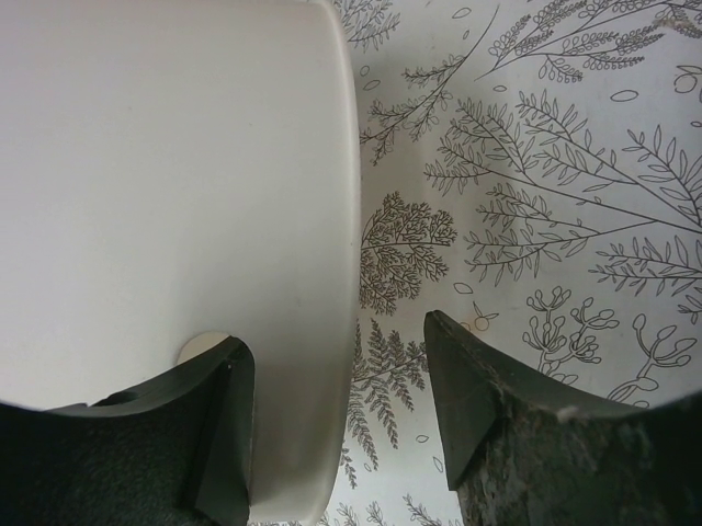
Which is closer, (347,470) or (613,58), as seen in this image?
(613,58)

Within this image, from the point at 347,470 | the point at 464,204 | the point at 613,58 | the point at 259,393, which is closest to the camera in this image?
the point at 259,393

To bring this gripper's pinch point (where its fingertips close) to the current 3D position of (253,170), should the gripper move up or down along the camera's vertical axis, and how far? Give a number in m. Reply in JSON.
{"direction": "up", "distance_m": 0.047}

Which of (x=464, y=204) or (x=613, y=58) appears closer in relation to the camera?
(x=613, y=58)

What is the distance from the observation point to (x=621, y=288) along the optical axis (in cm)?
14.1

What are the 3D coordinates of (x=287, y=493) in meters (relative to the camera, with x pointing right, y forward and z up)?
(-0.019, 0.123, -0.065)

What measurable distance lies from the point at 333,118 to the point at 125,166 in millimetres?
63

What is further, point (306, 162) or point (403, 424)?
point (403, 424)

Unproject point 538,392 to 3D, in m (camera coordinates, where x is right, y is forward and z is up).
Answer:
(0.033, 0.078, -0.023)

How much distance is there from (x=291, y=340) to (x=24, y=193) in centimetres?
8.8

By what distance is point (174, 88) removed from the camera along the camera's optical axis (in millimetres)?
127

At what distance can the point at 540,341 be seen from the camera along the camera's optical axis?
158 millimetres

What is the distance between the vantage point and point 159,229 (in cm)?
12.4

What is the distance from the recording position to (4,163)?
0.122 m

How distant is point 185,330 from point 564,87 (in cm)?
15.7

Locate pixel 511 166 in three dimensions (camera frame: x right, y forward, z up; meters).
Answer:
(0.063, 0.171, 0.041)

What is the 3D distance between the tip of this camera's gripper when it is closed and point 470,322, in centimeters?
5.7

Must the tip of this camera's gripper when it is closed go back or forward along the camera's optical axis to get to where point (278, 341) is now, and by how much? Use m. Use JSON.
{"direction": "back", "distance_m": 0.025}

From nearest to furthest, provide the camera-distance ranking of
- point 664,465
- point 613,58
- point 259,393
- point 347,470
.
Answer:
point 664,465
point 259,393
point 613,58
point 347,470

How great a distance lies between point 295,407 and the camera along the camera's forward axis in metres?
0.124

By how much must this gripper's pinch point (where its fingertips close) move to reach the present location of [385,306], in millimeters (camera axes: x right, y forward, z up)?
(16, 62, 0)

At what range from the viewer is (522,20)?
171 millimetres

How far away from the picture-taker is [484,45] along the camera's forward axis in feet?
0.599

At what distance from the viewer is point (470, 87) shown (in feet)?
0.610

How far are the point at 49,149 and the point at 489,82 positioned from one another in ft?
0.532

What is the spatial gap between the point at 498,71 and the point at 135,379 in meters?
0.177
